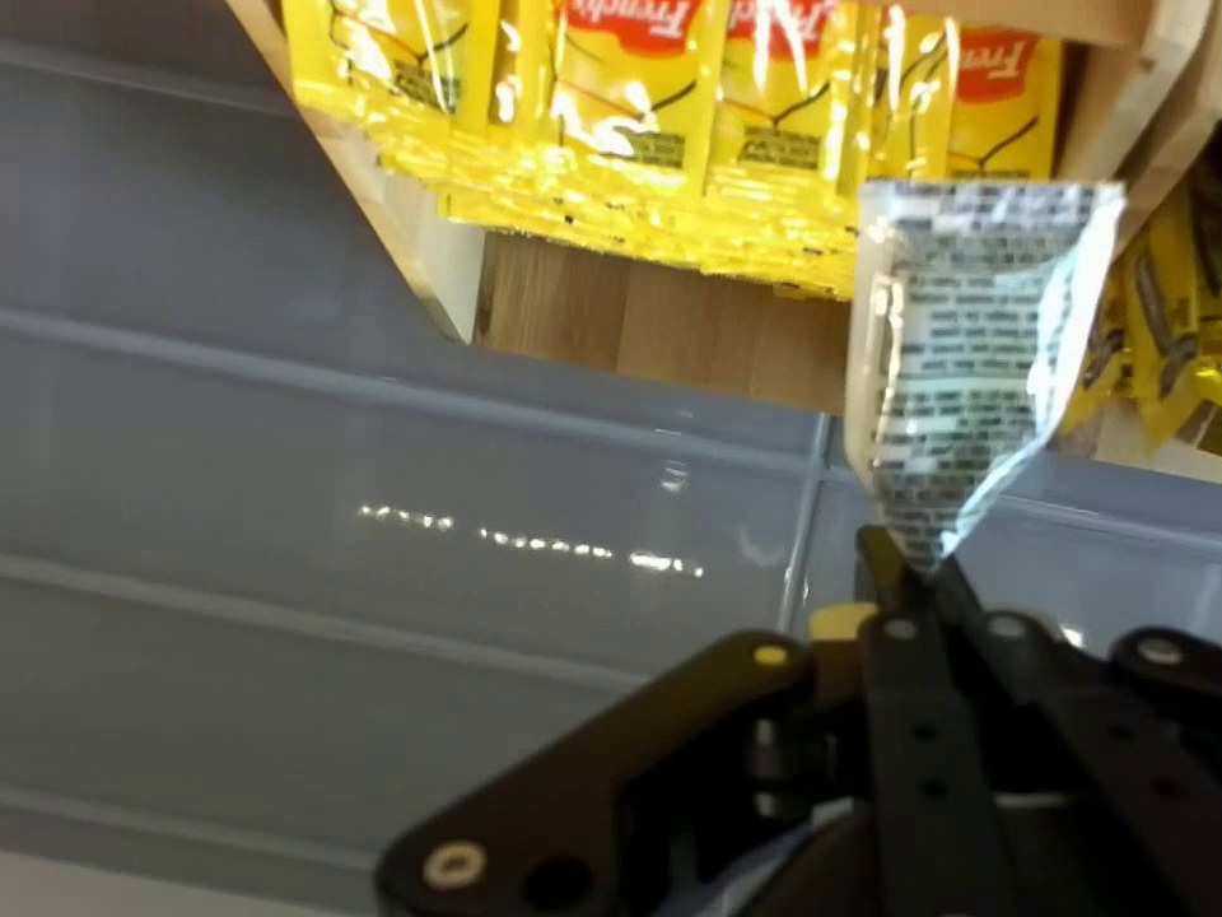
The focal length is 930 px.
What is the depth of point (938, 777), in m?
0.090
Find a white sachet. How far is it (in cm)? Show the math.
Pixel: (974, 344)
Endpoints: (846, 366), (1076, 381)
Span in the image = √((1076 - 846)² + (381 - 366)²) = 230 px
Real span ≈ 3.2 cm
Depth = focal length × real span / span in the image = 930 × 3.2 / 230 = 12.9 cm
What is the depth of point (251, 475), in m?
0.385
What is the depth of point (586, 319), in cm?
30.3
